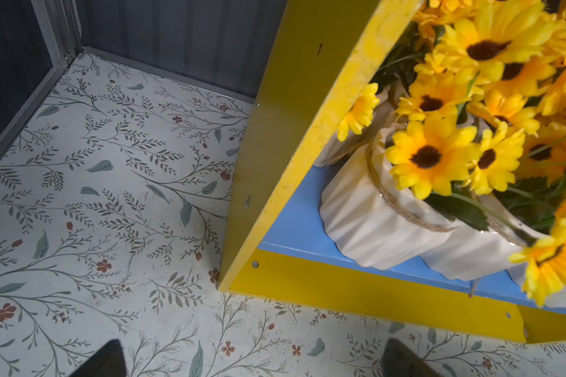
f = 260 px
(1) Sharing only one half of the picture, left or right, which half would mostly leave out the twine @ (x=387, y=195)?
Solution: left
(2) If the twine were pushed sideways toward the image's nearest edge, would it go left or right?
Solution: right
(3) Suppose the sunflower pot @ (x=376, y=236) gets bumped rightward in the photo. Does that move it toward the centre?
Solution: no
